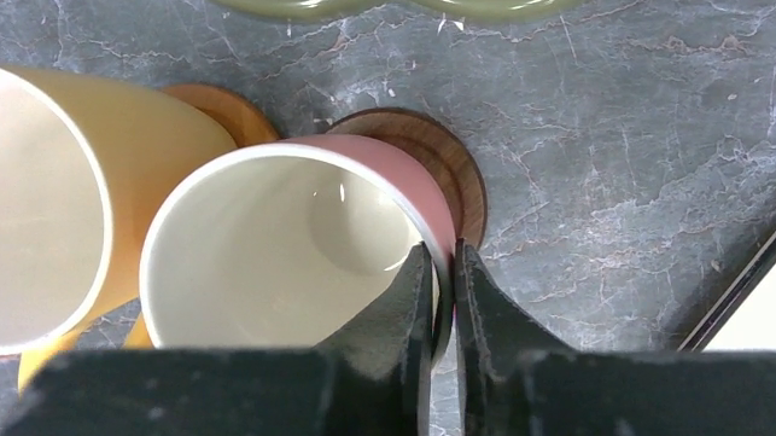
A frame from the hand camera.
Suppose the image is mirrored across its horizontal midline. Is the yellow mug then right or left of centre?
left

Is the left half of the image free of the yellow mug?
no

